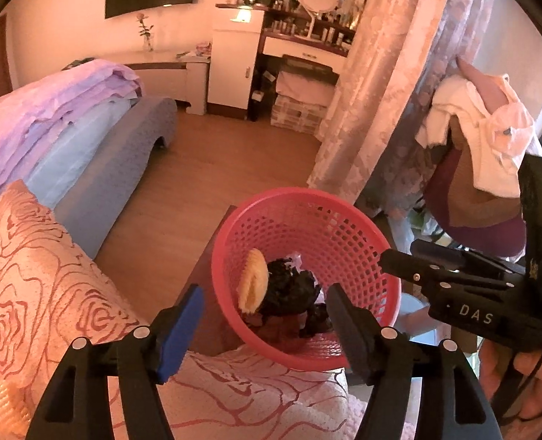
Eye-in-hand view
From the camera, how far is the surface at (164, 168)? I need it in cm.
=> 101.4 centimetres
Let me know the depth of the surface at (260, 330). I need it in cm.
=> 29.3 centimetres
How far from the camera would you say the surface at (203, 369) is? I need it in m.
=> 0.116 metres
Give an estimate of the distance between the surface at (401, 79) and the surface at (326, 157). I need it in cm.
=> 40.8 centimetres
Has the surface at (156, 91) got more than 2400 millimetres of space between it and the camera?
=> no
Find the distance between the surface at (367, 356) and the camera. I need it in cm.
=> 6.2 centimetres
